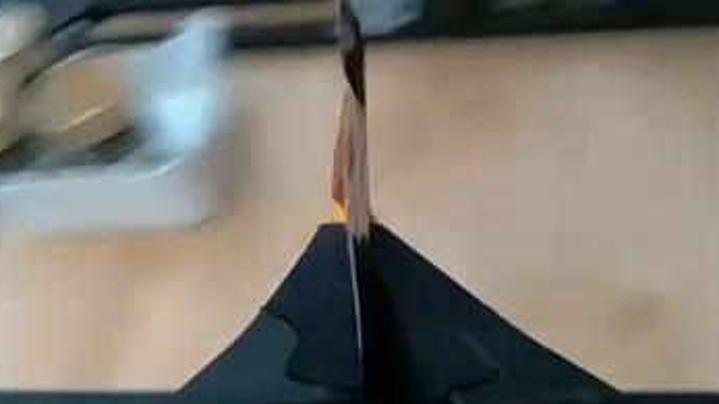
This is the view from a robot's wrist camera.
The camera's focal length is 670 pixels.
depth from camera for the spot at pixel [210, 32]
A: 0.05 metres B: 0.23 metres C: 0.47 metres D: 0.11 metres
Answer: C
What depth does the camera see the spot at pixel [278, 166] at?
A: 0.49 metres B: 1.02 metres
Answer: A
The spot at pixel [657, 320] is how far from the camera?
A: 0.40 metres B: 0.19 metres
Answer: A
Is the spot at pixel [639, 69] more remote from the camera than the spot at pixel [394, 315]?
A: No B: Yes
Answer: B
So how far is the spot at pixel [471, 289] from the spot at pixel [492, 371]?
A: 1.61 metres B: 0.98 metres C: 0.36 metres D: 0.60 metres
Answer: C
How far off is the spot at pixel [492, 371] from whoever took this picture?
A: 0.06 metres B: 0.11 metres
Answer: A
